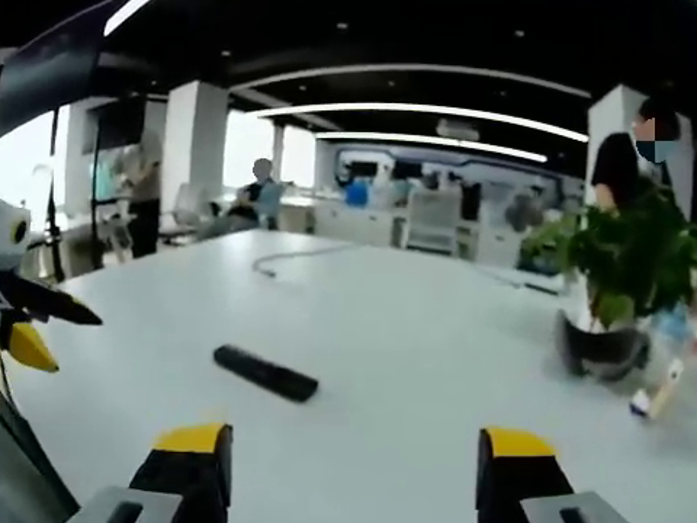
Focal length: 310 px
- measured depth of pixel (436, 215): 8.6 feet
- range delta pixel (291, 98) minus pixel (218, 273): 13.0 feet
- nearest pick (pixel (177, 150), pixel (497, 237)): Pixel (497, 237)
- viewer distance to pixel (323, 294): 2.1 feet
- point-to-point distance pixel (536, 443)–pixel (436, 215): 8.8 feet
- est. distance pixel (497, 237) to pixel (323, 294): 7.6 feet
